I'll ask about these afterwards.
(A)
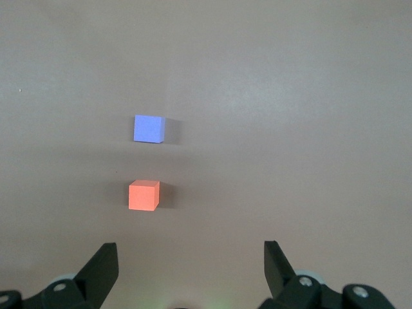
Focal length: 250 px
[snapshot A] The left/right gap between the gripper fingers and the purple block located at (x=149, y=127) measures 11.8 centimeters left.
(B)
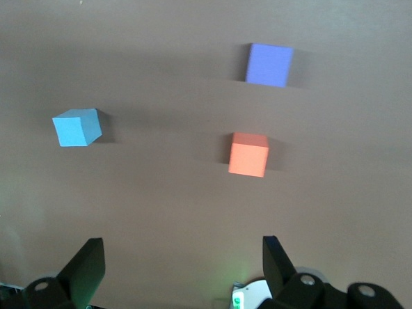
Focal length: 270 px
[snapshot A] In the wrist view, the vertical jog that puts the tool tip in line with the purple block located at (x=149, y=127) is 7.5 centimeters up.
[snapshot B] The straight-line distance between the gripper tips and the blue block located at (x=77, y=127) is 42.2 centimeters.
